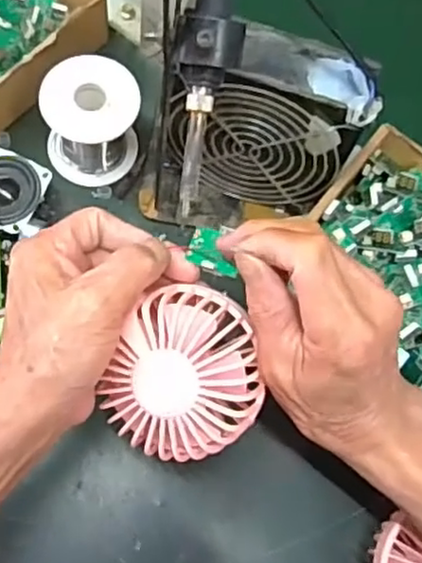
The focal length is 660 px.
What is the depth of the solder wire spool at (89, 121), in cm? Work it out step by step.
Edge pixels: (89, 54), (89, 187)
True span ≈ 9.4 cm
Apparent span = 187 - 54 = 133 px
Distance = focal length * true span / apparent span = 660 * 9.4 / 133 = 46.6 cm
